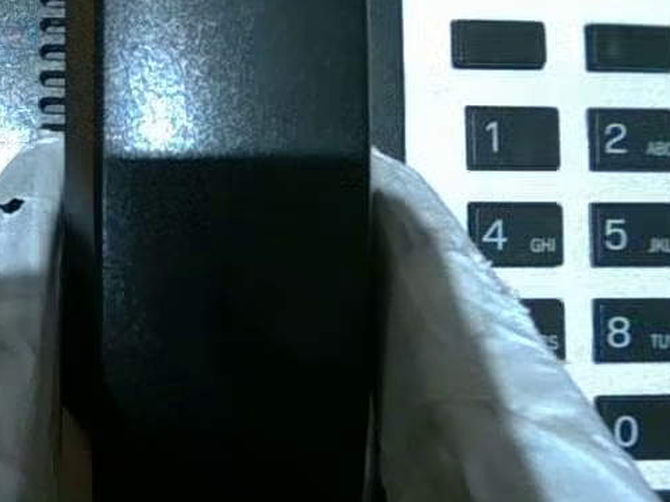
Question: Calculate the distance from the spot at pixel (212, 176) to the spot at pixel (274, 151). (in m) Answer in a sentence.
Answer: A string stretched from the spot at pixel (212, 176) to the spot at pixel (274, 151) would measure 0.007 meters.

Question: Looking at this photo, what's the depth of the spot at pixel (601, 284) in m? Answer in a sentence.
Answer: The estimated depth of the spot at pixel (601, 284) from the camera is 0.158 meters.

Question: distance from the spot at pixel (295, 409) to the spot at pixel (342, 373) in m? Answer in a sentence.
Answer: The distance from the spot at pixel (295, 409) to the spot at pixel (342, 373) is 0.006 meters.

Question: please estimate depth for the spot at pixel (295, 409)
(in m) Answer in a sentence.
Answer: The picture puts the spot at pixel (295, 409) at a depth of 0.092 meters.

